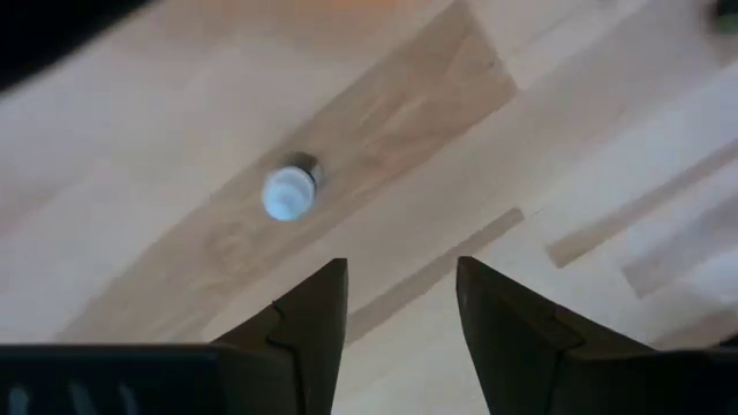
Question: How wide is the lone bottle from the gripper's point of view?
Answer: 0.021 m

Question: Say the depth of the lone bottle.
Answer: 0.137 m

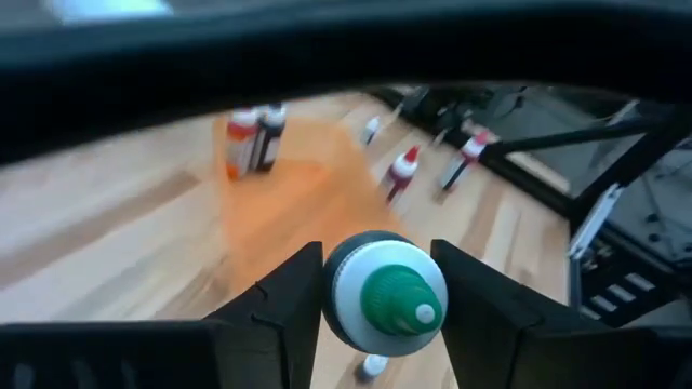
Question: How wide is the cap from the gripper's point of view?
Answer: 0.018 m

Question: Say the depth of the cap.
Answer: 0.076 m

